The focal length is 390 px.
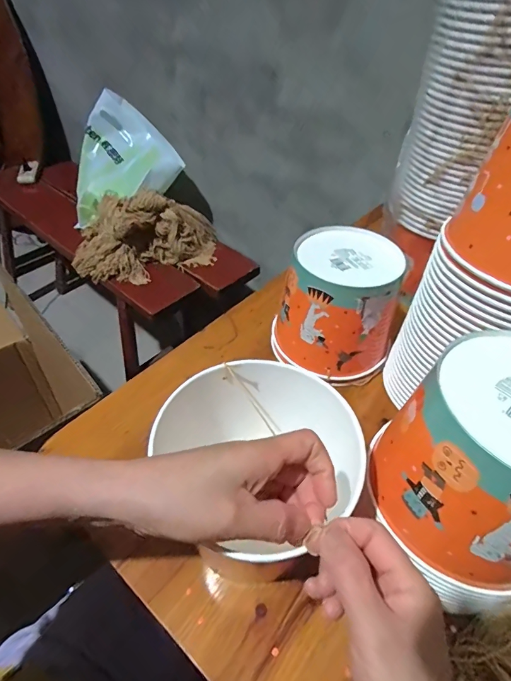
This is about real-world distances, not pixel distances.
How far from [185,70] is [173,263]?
47.0cm

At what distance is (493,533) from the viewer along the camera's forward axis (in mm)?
253

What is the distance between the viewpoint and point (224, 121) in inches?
39.97

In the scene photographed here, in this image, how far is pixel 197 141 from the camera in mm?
1068

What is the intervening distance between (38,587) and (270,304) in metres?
0.55

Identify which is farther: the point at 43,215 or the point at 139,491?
the point at 43,215

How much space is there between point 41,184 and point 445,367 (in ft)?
5.40

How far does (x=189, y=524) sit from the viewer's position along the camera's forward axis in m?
0.21

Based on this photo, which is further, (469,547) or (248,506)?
(469,547)

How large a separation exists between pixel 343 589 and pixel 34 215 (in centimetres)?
180.4

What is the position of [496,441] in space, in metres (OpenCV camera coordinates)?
(0.150, 0.062, 0.242)

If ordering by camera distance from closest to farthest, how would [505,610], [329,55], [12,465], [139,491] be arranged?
[139,491], [12,465], [505,610], [329,55]

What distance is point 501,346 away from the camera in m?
0.29

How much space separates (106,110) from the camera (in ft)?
3.50

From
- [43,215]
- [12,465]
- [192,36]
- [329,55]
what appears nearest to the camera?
[12,465]

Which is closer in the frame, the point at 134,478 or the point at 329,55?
the point at 134,478

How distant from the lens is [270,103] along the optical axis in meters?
0.95

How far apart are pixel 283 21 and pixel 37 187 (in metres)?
1.15

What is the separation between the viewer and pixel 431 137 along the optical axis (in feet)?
1.52

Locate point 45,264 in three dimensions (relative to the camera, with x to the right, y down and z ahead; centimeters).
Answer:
(-84.5, -30.5, 156.3)

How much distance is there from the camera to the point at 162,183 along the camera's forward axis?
1.08 m

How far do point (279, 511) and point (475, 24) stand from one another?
0.47 metres

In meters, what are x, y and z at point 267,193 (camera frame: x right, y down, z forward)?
(0.033, -0.413, 1.095)
